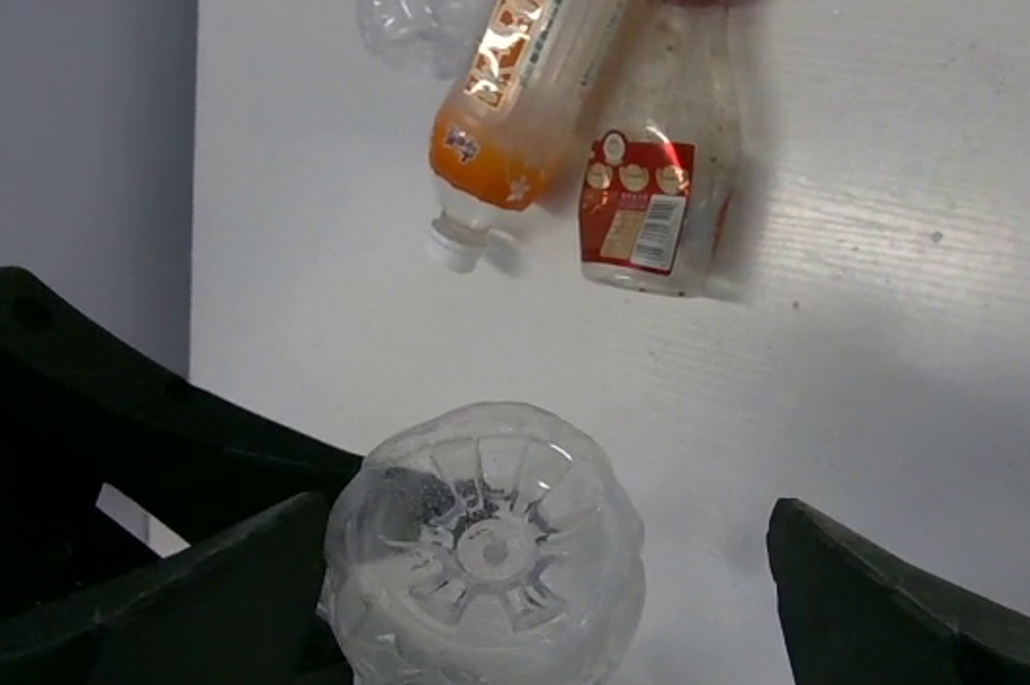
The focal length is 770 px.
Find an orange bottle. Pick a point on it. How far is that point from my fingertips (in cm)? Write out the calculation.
Where the fingertips would meet: pixel (545, 515), depth ≈ 14.9 cm
Orange bottle: pixel (505, 121), depth ≈ 34.8 cm
Ahead = object depth - fingertip depth = 34.8 - 14.9 = 19.9 cm
Right of the fingertips ≈ -2.7 cm
Down from the fingertips ≈ -15.4 cm
Distance = √(ahead² + right² + down²) = √(19.9² + (-2.7)² + (-15.4)²) = 25.3 cm
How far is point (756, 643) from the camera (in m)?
0.377
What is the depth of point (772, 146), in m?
0.336
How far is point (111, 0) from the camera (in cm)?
56.9
